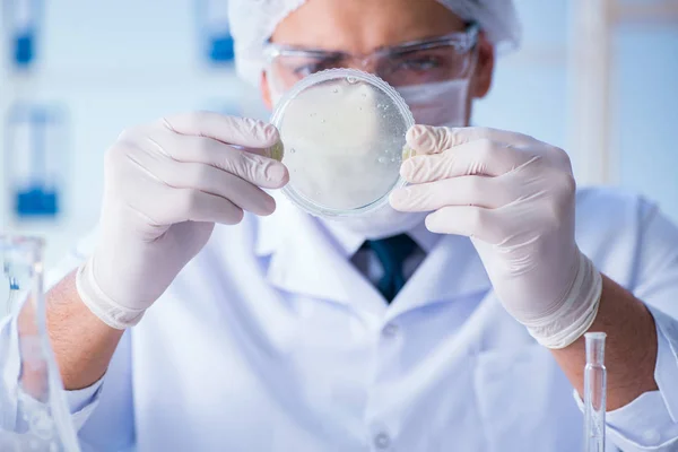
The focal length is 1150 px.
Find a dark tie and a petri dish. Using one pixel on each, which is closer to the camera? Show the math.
Dark tie: at (391, 261), depth ≈ 93.6 cm
Petri dish: at (341, 141), depth ≈ 74.6 cm
Comparison: 74.6 < 93.6
Closer to the camera: petri dish
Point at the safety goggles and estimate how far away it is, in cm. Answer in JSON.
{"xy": [380, 60], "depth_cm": 84.8}
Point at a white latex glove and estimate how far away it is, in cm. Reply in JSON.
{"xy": [507, 220], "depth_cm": 74.4}
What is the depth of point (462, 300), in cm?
92.8
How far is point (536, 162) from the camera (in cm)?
75.3
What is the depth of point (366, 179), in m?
0.759
